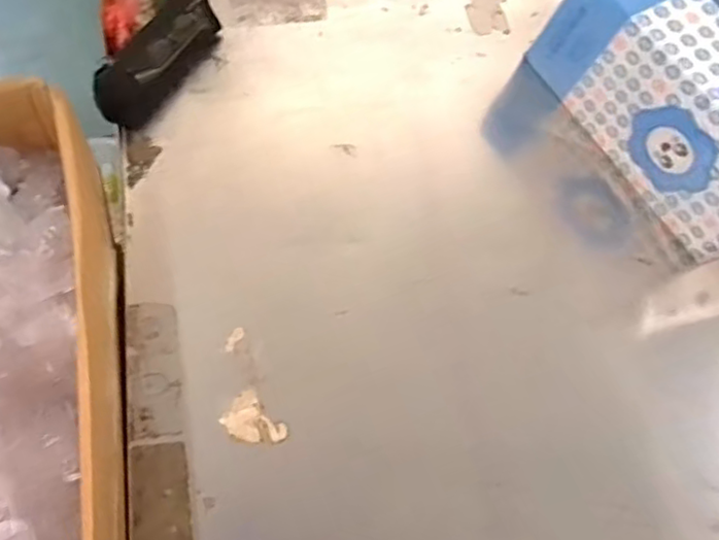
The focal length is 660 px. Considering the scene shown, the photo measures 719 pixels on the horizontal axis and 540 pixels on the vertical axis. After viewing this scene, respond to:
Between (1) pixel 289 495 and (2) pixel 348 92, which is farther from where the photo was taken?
(2) pixel 348 92

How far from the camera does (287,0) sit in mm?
869

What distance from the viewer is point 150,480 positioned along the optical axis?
2.069ft

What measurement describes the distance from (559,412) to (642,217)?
0.28 meters

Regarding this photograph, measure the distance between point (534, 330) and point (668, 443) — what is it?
0.545 feet

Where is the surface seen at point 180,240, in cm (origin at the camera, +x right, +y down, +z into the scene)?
(-20.7, -3.3, 72.6)

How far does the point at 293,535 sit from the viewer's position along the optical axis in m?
0.65

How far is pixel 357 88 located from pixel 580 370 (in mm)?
412

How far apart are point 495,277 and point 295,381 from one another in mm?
258

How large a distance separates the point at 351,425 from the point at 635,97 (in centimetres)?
47.5

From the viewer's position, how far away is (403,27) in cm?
89.0

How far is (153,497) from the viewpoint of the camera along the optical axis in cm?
62.6

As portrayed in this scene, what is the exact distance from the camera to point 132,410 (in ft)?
2.13

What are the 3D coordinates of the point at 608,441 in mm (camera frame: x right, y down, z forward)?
(239, 173, 755)

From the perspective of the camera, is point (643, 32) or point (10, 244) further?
point (643, 32)

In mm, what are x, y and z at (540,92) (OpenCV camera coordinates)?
(218, -230, 915)

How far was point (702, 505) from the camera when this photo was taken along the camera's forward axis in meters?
0.74

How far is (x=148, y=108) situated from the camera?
0.76m

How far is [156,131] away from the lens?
76.8cm

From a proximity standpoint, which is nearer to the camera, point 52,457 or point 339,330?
point 52,457

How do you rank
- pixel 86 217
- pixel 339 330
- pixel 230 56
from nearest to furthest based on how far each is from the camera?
pixel 86 217, pixel 339 330, pixel 230 56

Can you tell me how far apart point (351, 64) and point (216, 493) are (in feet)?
1.78

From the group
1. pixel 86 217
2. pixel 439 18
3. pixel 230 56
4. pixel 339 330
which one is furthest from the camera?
pixel 439 18
